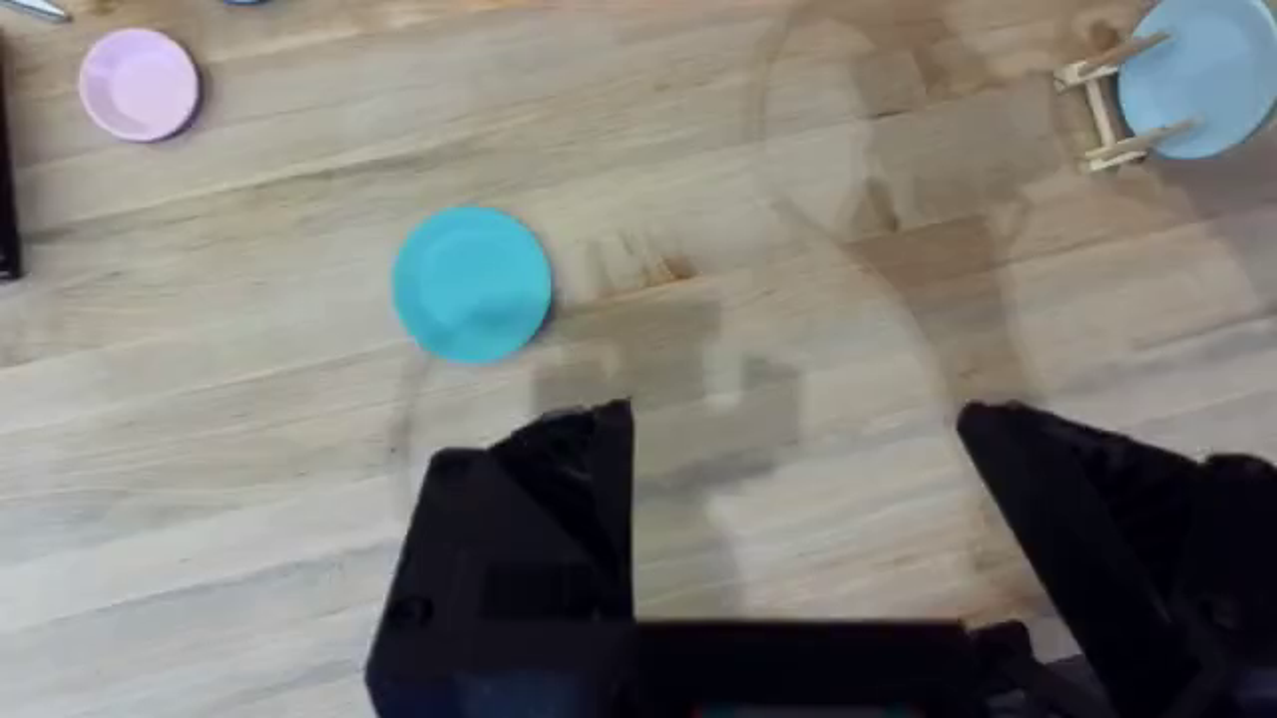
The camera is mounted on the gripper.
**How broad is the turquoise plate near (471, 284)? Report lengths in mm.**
approx. 117 mm

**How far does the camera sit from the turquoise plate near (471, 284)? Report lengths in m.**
approx. 0.538 m

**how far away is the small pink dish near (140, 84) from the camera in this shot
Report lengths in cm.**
approx. 52.2 cm

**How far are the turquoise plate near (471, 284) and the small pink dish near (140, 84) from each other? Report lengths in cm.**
approx. 27.4 cm

